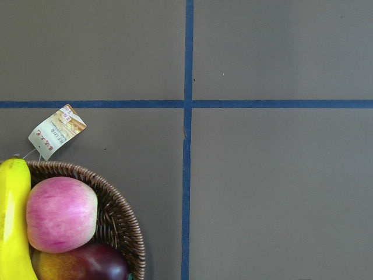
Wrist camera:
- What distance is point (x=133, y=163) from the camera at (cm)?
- 35.9 cm.
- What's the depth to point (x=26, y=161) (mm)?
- 327 mm.
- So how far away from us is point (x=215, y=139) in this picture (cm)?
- 34.8 cm.
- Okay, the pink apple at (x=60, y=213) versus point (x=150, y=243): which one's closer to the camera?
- The pink apple at (x=60, y=213).
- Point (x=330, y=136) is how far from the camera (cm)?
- 33.5 cm.
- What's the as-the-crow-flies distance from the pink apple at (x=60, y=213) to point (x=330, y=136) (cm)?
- 32.4 cm.
